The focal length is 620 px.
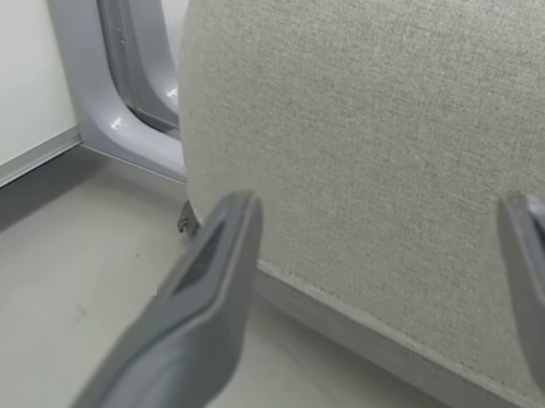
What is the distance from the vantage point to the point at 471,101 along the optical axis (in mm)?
263

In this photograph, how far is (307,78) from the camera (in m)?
0.32

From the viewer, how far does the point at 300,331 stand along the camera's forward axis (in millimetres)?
533

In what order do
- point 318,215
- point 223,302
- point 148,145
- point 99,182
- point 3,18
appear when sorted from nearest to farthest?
point 223,302 < point 318,215 < point 3,18 < point 148,145 < point 99,182

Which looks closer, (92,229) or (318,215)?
(318,215)

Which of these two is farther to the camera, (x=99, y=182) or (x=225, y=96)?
(x=99, y=182)

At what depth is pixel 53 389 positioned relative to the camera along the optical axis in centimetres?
51.1

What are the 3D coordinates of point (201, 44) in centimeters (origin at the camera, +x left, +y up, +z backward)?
(4.0, 9.5, -37.9)

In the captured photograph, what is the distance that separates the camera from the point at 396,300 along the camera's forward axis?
35.3cm

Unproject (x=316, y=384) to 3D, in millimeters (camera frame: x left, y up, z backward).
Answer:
(-37, -141, -493)

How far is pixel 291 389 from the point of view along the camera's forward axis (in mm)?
492

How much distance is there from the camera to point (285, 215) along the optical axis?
1.253ft

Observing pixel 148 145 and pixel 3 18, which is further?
pixel 148 145

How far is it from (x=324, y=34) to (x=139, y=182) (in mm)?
436

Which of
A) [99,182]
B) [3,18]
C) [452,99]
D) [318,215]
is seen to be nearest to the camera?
[452,99]

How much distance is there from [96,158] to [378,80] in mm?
511

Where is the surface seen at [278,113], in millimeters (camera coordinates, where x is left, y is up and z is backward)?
(-5, 50, -345)

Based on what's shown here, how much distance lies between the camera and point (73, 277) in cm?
60.3

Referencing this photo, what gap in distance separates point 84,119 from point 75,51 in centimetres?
7.0

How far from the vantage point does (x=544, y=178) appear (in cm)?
25.2

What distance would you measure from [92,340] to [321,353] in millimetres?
185

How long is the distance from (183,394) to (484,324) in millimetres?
267

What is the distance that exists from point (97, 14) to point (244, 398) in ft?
1.25
